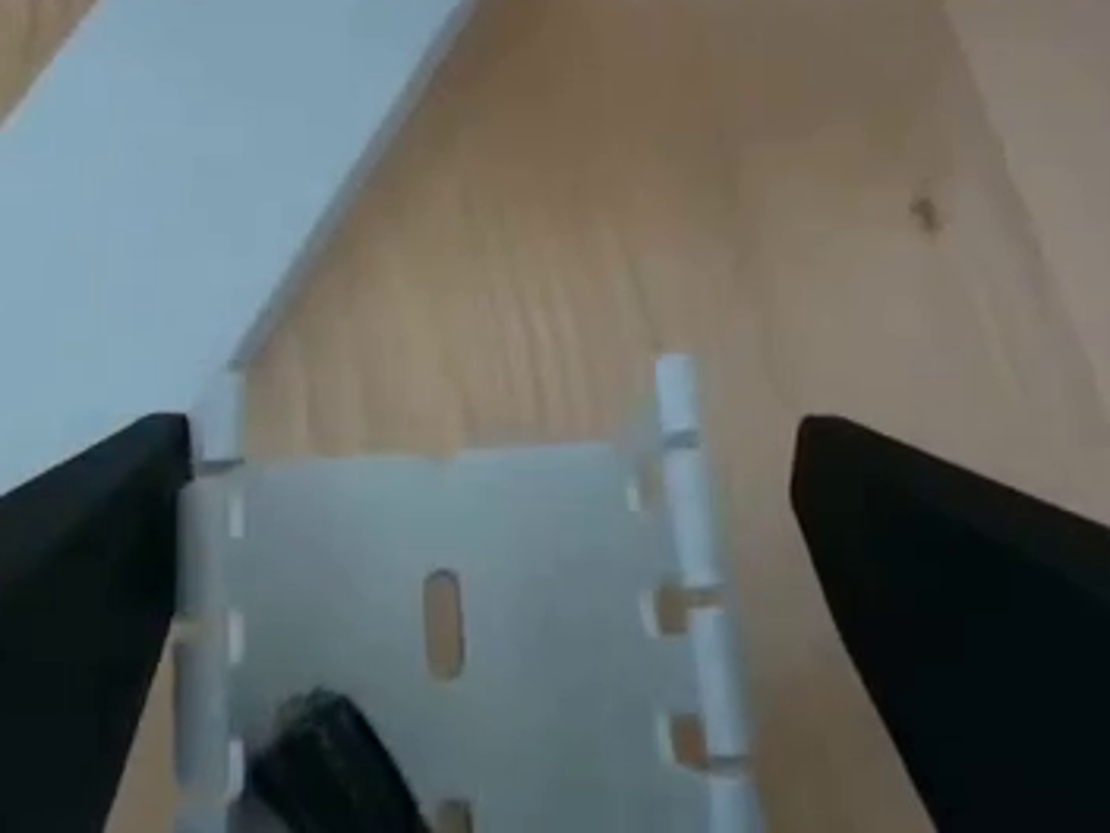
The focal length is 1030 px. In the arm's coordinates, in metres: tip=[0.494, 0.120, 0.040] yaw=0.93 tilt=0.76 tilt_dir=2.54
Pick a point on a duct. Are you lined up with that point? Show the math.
Duct: at (443, 623)
Where the gripper would land if lowered straight down: (502, 514)
Offset right in the picture ≈ -0.008 m
Offset up in the picture ≈ -0.015 m
Picture right, in the arm's axes = (cos(yaw), sin(yaw)) = (cos(0.93), sin(0.93)) = (0.598, 0.802)
Picture up, in the arm's axes = (-sin(yaw), cos(yaw)) = (-0.802, 0.598)
Move = offset right × picture right + offset up × picture up = -0.008 × (0.598, 0.802) + (-0.015) × (-0.802, 0.598) = (0.007, -0.015) m
Target = tip + move = (0.494, 0.120) + (0.007, -0.015) = (0.501, 0.105) m
Distance to move = √(0.007² + (-0.015)²) = 0.017 m
Lined up (within 0.02 m)? 0.017 < 0.02, so yes
